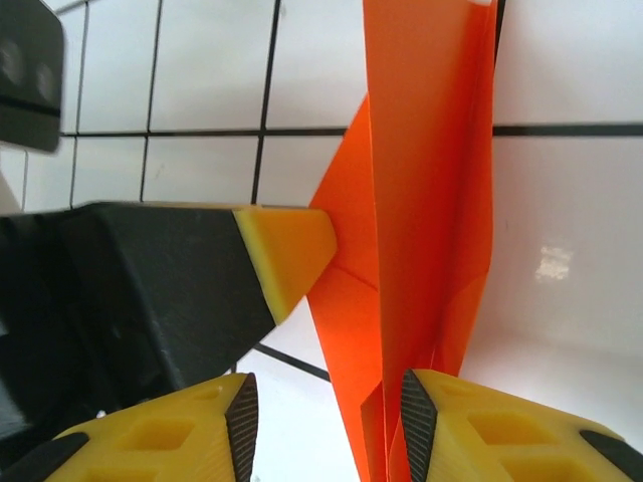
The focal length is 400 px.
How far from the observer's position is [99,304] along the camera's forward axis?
0.353 ft

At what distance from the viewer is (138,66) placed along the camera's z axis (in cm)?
25.3

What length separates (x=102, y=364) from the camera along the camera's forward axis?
11.0cm

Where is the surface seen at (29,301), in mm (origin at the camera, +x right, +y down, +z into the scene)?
(-66, 13, 89)

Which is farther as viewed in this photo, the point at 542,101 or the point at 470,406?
the point at 542,101

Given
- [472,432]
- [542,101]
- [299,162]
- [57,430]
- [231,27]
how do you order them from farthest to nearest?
1. [231,27]
2. [299,162]
3. [542,101]
4. [57,430]
5. [472,432]

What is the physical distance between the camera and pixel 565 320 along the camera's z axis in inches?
4.55

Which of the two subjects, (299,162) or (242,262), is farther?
(299,162)

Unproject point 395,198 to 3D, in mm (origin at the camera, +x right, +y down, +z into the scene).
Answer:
(19, -12, 101)

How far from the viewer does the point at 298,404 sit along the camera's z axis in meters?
0.173

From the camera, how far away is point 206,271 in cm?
10.8

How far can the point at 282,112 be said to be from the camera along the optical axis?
0.180 metres

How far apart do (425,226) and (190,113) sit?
163mm

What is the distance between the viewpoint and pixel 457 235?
129 mm

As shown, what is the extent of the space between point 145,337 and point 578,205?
0.424 ft

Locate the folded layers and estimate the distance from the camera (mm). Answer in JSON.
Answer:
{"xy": [422, 181], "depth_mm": 110}

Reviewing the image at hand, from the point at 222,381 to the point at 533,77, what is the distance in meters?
0.124

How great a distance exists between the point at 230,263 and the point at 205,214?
0.015m
